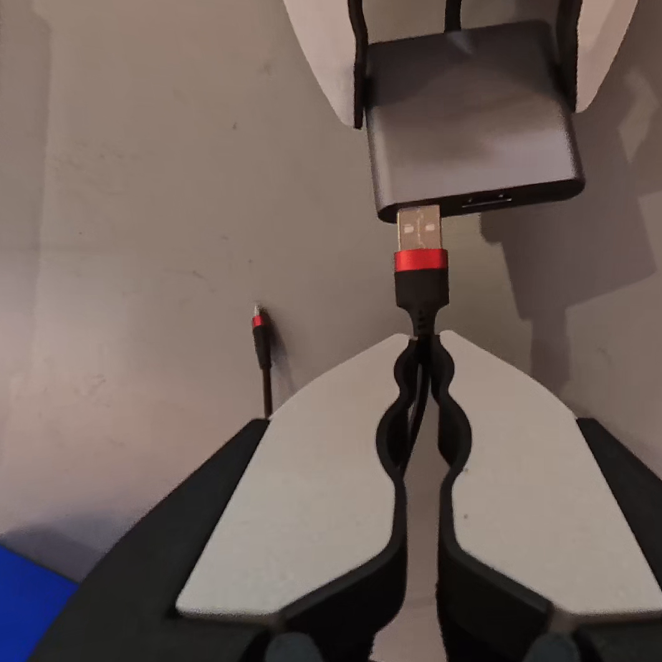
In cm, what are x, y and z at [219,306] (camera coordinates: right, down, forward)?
(-5.2, -1.0, 28.0)

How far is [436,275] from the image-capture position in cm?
13.8

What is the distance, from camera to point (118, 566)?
7.3cm

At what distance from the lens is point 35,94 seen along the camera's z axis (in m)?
0.375

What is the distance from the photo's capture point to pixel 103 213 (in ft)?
1.097

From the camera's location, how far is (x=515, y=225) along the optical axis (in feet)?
0.628

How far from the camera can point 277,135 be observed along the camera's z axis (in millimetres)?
262

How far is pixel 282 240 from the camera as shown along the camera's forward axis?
0.258 meters

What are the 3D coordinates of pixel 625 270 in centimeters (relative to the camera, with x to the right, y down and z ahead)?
(10.8, -2.2, 16.7)

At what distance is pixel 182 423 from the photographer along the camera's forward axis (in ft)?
0.957

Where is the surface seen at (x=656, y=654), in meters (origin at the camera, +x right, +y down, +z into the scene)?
(0.038, 0.038, 0.049)

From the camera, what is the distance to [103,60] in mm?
338
